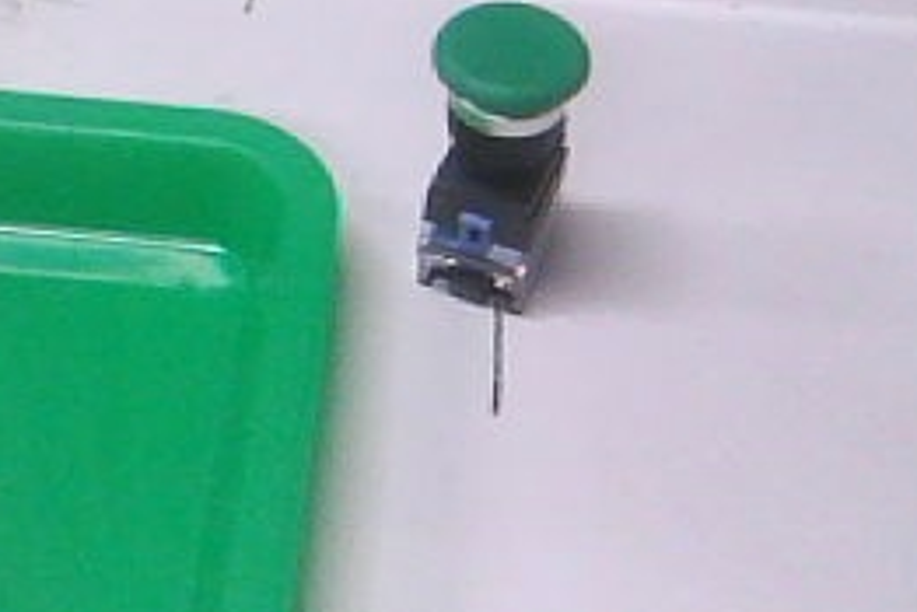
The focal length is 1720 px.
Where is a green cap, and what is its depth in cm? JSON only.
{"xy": [512, 57], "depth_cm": 40.8}
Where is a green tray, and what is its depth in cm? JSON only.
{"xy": [8, 337], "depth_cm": 43.3}
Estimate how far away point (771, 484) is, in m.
0.410
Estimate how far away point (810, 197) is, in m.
0.482
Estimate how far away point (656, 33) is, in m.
0.533
